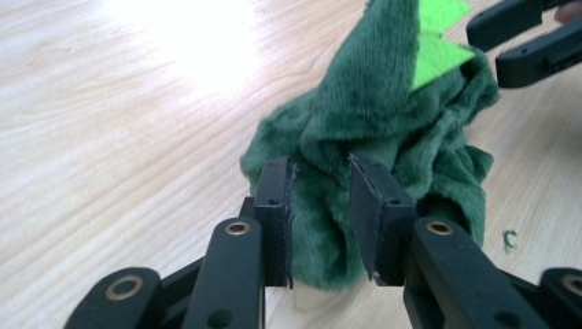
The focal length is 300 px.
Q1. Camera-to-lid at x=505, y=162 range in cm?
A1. The camera can't see the lid from here.

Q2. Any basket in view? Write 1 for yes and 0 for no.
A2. 0

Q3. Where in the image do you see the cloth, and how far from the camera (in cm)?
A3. x=385, y=130, 13.8 cm

